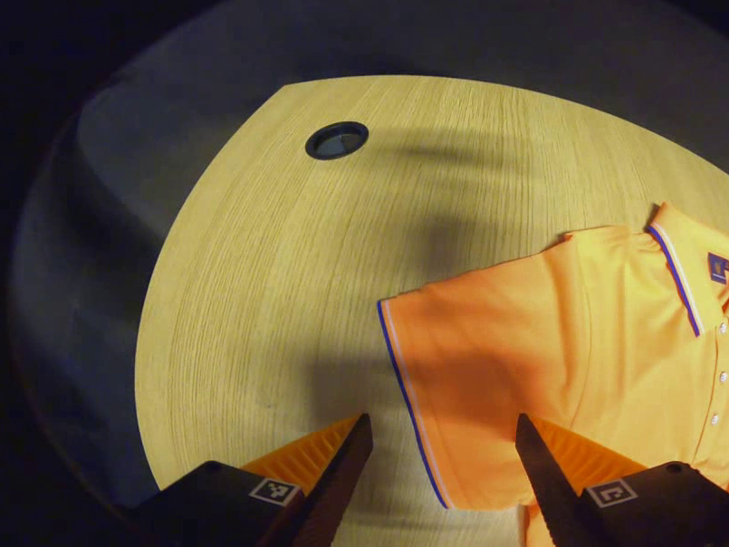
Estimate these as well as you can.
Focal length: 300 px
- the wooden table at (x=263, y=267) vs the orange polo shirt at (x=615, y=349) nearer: orange polo shirt
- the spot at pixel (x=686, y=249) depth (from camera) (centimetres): 12.2
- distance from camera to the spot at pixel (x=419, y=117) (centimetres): 23.3
